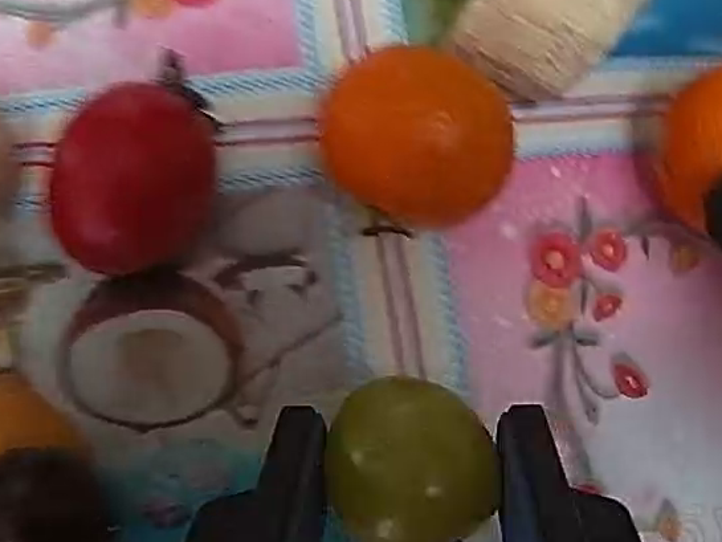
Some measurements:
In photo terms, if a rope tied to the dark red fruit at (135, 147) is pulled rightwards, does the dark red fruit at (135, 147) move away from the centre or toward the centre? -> Toward the centre.
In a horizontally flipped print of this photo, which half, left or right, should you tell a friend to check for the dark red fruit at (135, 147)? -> Right.
